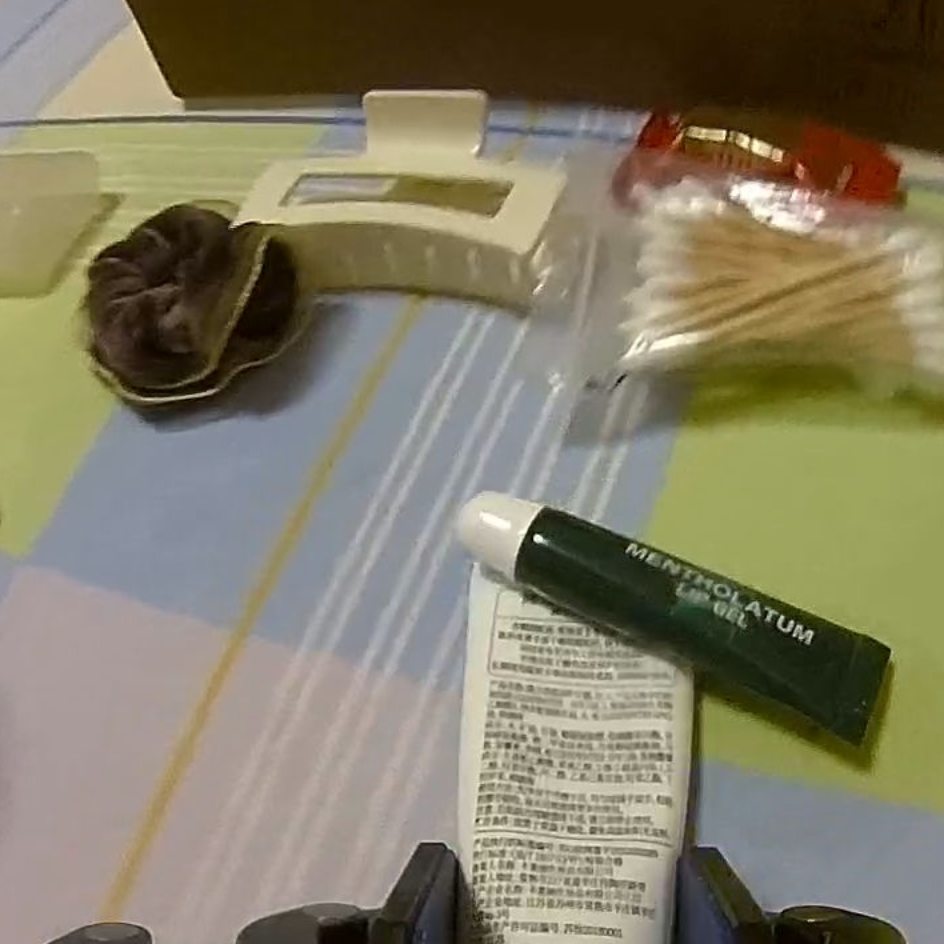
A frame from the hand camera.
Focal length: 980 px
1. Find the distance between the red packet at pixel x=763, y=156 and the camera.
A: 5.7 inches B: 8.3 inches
B
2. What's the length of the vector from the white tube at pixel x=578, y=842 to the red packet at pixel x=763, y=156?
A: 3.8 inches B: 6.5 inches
B
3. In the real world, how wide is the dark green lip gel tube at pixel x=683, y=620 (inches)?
0.6 inches
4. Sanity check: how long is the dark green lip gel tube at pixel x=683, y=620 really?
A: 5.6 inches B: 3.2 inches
B
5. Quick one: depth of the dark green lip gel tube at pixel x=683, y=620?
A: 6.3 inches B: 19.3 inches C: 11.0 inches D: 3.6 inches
A
